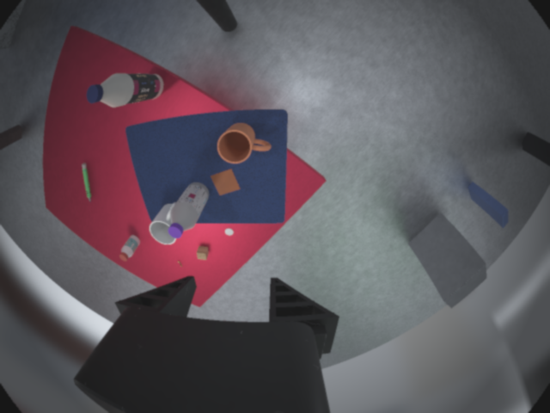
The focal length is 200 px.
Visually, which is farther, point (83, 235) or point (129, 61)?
point (83, 235)

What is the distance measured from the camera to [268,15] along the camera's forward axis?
706mm

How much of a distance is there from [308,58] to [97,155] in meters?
1.014

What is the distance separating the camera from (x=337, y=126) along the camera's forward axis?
1.043 m

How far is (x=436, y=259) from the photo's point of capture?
1232mm

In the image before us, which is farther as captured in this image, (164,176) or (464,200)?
(464,200)

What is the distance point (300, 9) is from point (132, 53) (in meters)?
0.886

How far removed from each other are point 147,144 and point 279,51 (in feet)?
2.698

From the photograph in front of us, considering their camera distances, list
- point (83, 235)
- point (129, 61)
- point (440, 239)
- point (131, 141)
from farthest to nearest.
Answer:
point (440, 239) > point (83, 235) > point (131, 141) > point (129, 61)

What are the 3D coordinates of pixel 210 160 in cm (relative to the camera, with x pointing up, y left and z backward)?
(11.0, 15.3, -46.0)

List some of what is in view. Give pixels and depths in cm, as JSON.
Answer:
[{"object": "bottle", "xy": [187, 209], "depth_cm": 39.5}, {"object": "mug", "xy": [239, 143], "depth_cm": 43.7}, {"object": "block", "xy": [202, 253], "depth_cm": 58.3}, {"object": "tile", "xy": [225, 181], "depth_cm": 48.9}, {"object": "coin", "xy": [229, 231], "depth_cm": 57.4}]

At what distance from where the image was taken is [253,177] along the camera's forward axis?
0.488 metres

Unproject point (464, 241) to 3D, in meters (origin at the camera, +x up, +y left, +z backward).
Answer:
(-0.269, -1.463, -1.067)

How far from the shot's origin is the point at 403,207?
53.12 inches

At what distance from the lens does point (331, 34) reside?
0.763 meters

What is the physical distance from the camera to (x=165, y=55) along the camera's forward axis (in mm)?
782

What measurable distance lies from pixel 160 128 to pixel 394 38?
1.269 meters

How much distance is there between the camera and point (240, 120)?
41.2cm
